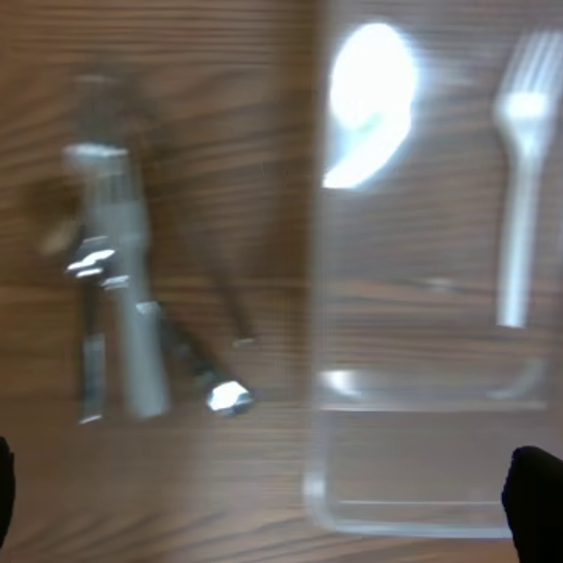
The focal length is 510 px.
The side offset from the fingertips to the metal fork seen at (530, 94) works out to 6.2 in right.
The gap between the jaw tips and the thin metal handle seen at (523, 194) is about 11.0 in.
The axial distance from the jaws to the metal fork seen at (530, 94) is 9.5 in.
